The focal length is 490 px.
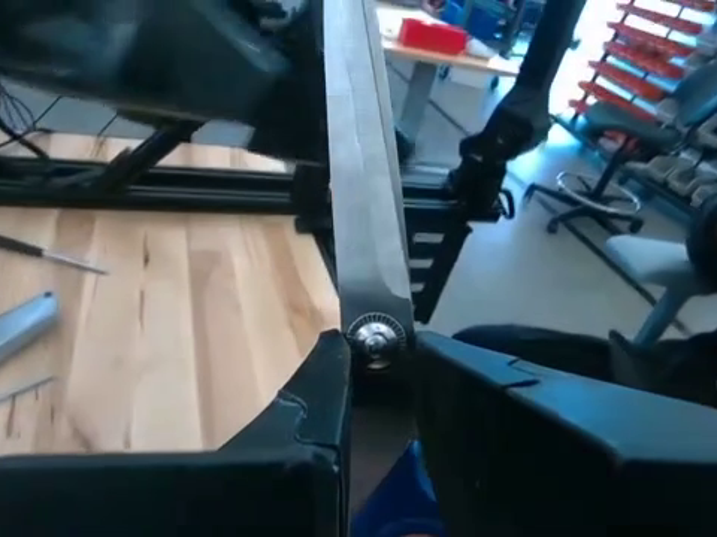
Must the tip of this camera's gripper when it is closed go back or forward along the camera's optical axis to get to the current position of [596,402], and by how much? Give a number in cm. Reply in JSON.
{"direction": "back", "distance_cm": 5.2}

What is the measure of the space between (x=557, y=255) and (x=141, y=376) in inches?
89.38

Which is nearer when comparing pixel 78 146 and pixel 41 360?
pixel 41 360

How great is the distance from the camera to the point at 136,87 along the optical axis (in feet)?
0.354

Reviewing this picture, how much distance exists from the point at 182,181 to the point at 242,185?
0.070 metres

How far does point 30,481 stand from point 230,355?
1.215 ft

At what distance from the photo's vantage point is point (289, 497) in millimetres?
35

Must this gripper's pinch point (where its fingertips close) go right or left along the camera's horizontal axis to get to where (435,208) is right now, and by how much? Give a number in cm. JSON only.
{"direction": "right", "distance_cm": 9.4}

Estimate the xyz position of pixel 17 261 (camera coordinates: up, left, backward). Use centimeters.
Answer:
(0.6, 30.2, -41.8)

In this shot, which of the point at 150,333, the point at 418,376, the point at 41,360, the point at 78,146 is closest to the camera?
the point at 418,376

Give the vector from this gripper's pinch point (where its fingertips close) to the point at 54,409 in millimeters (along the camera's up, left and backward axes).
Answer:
(-75, 212, -208)

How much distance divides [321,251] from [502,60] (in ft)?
6.860

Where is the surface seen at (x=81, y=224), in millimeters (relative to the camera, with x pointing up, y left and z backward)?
(44, 280, -480)

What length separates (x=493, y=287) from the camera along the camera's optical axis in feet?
6.506

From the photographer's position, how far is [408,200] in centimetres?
64.7

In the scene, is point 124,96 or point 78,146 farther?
point 78,146

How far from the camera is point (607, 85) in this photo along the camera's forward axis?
3.374 m

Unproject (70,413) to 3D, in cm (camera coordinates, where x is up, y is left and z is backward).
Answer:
(-9.8, 19.4, -31.9)

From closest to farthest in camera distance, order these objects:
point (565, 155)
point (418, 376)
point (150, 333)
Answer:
1. point (418, 376)
2. point (150, 333)
3. point (565, 155)

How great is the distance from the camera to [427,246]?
0.666m

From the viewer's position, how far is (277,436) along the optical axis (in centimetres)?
6.1

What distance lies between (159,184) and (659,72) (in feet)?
11.370

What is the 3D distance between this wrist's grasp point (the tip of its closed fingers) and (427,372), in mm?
20

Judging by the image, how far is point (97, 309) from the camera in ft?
1.300

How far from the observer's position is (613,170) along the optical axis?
2789mm

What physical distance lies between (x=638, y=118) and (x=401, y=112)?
4.583ft

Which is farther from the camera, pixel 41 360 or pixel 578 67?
pixel 578 67
